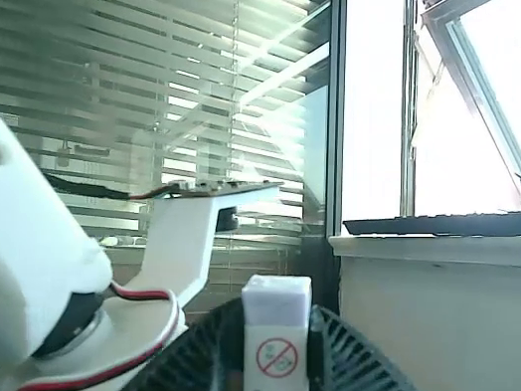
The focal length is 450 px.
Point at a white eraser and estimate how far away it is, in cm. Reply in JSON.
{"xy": [276, 372], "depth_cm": 11.6}
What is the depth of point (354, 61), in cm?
77.5
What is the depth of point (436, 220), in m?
0.52
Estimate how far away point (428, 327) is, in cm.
57.1
